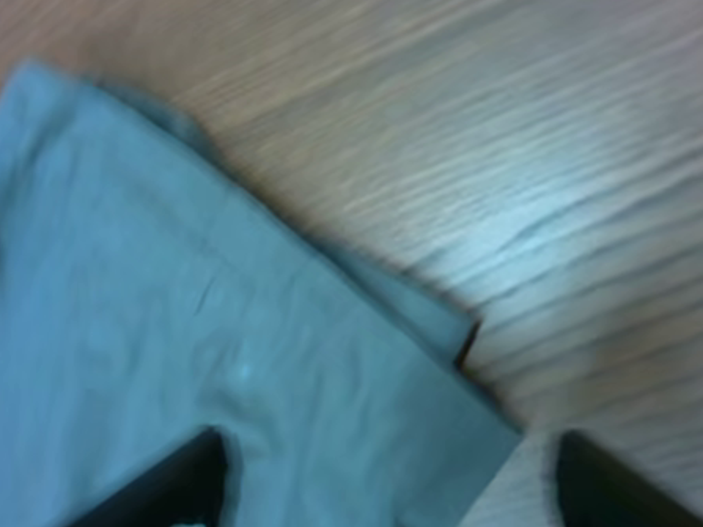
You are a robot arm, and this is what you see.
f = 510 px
depth at point (x=469, y=232): 0.21 m
farthest of point (x=304, y=40) and point (x=699, y=195): Point (x=304, y=40)
point (x=607, y=480) depth from viewpoint: 0.07 m
point (x=132, y=238) z distance from camera: 0.28 m
